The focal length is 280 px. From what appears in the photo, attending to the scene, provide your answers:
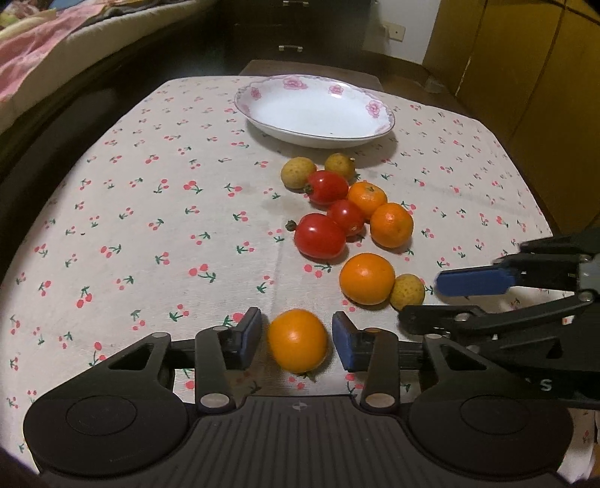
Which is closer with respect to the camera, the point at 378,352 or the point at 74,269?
the point at 378,352

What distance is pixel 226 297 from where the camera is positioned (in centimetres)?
17.6

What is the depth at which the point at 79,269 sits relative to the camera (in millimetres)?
168

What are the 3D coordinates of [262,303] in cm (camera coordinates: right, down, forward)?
(-2.4, 3.2, 17.8)

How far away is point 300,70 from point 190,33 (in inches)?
15.48

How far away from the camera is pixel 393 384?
0.220 feet

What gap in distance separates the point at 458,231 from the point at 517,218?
117mm

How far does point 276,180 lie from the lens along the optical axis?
246 millimetres

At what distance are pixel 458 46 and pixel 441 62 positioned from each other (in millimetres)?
170

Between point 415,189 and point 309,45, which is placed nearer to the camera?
point 415,189

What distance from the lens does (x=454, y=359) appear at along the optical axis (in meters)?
0.079

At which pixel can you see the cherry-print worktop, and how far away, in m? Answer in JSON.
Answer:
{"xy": [150, 195], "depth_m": 0.218}

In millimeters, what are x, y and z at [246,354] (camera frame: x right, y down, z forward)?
(-22, 41, 108)

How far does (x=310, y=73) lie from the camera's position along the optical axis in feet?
1.536

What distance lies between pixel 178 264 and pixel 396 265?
162mm

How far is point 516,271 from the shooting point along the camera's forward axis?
13.6 centimetres

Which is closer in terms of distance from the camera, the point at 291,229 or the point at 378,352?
the point at 378,352

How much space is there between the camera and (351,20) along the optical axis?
2.550 ft
